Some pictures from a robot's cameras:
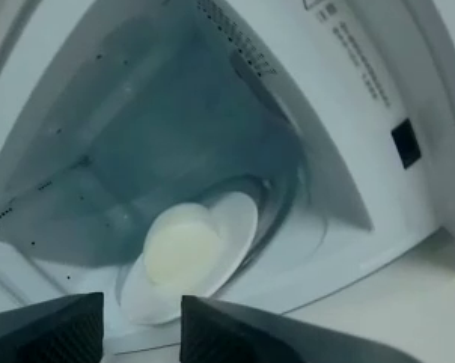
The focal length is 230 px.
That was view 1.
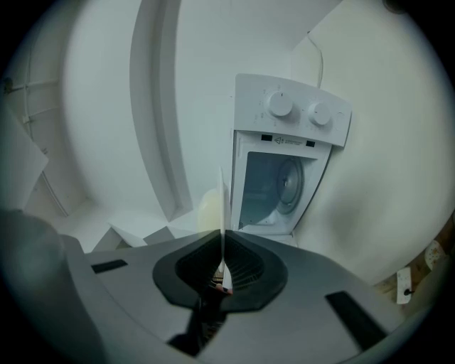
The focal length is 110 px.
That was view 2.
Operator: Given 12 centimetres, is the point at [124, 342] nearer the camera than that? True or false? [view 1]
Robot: False.
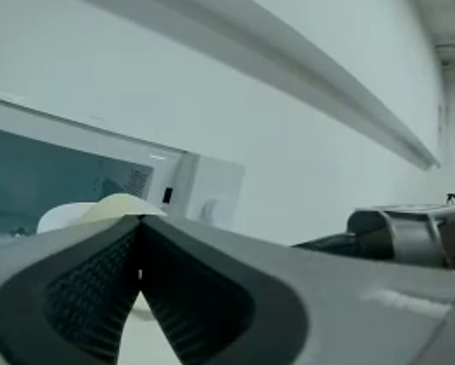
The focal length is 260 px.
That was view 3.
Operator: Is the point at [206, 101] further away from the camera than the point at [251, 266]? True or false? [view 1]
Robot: True.
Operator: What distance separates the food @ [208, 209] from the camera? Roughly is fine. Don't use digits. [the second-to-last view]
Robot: Fifteen centimetres.
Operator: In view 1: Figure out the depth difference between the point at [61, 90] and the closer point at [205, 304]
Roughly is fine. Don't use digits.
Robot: Two centimetres.
